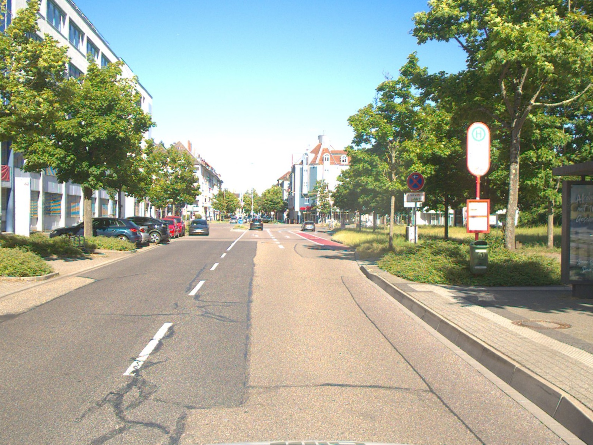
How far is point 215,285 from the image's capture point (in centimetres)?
1336

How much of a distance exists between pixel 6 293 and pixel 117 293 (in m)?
2.26

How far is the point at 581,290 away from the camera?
11.3 meters

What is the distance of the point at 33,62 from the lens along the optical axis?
15.4 m

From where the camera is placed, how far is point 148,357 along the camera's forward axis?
6627mm

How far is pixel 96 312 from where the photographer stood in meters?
9.40

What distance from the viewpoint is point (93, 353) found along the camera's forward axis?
6.62 m

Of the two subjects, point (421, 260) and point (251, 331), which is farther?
point (421, 260)

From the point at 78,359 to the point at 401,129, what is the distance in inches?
884

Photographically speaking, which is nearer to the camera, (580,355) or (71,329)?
(580,355)

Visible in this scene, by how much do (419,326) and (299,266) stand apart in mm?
10713

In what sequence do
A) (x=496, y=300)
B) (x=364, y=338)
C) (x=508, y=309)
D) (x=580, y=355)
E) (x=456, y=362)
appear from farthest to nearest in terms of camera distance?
(x=496, y=300)
(x=508, y=309)
(x=364, y=338)
(x=456, y=362)
(x=580, y=355)

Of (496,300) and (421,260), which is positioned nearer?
(496,300)

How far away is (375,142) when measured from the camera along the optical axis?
29.0 meters

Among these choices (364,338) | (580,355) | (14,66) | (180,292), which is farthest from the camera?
(14,66)

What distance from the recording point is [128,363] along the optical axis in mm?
6298

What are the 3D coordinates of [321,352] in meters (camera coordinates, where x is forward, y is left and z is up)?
(6.86, -0.28, -1.42)

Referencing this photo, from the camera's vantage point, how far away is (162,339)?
746 centimetres

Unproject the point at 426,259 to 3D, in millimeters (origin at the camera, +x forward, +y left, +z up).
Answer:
(15386, -3333, -897)

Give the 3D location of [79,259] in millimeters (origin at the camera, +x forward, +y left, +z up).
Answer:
(21287, 7772, -1244)

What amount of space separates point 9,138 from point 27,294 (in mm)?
5427

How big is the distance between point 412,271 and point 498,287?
248 cm

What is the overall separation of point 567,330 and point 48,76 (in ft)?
47.5
